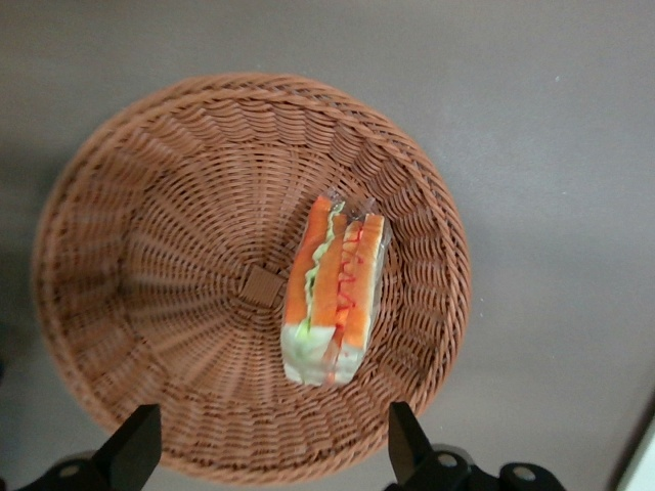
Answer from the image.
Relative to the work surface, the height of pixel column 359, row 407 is 3.0 cm.
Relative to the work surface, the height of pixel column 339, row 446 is 4.6 cm.
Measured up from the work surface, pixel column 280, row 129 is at 2.4 cm.
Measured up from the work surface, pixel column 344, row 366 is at 9.9 cm.
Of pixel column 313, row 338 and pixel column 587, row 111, pixel column 313, row 338 is higher.
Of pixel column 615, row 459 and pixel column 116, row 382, pixel column 116, row 382 is higher.
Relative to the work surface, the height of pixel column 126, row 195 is 1.8 cm.
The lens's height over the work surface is 31.0 cm.
